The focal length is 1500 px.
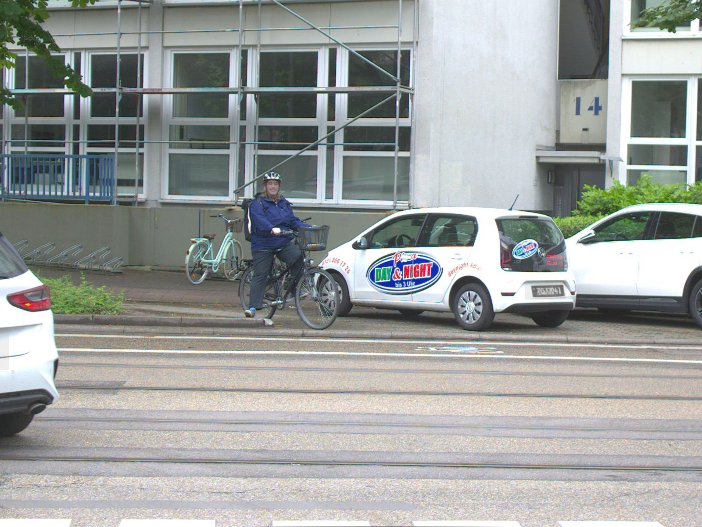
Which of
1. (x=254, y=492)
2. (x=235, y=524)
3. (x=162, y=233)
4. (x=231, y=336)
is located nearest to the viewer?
(x=235, y=524)

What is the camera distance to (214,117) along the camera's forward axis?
30137mm

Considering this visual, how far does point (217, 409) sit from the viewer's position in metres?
10.7

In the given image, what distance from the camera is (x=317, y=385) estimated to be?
12.2 meters

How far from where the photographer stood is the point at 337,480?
834cm

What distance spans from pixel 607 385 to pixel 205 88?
18.6 metres

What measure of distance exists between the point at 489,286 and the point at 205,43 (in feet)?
39.9

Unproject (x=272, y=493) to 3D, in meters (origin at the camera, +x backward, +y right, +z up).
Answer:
(-7.99, -0.42, -1.21)

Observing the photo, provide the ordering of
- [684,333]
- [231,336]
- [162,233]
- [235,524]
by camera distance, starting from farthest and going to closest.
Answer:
[162,233]
[684,333]
[231,336]
[235,524]

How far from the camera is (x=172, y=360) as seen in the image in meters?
13.8

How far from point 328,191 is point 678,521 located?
20.1 m

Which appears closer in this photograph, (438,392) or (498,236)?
(438,392)

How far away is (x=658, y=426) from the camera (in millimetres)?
10542

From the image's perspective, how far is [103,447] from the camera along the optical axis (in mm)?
9155

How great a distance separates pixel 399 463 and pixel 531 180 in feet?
75.4

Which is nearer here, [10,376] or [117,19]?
[10,376]

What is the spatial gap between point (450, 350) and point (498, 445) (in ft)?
19.9

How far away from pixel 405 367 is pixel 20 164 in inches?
721

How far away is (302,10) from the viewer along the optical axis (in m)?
27.6

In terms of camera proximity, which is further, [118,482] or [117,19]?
[117,19]

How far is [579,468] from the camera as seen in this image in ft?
29.2

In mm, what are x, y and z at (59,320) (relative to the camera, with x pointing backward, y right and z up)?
(-8345, -1614, -316)

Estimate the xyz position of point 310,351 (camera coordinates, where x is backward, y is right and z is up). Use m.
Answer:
(-15.01, -0.40, -0.88)
